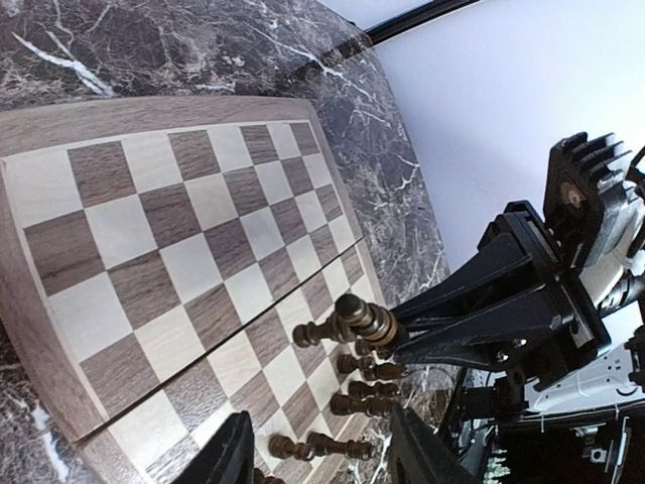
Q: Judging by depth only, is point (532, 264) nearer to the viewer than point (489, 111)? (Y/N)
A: Y.
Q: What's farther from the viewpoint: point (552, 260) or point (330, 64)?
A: Point (330, 64).
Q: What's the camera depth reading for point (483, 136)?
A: 638 mm.
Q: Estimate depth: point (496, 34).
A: 562 mm.
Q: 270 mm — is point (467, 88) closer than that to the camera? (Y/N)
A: N.
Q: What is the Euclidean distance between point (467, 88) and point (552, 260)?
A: 619 mm.
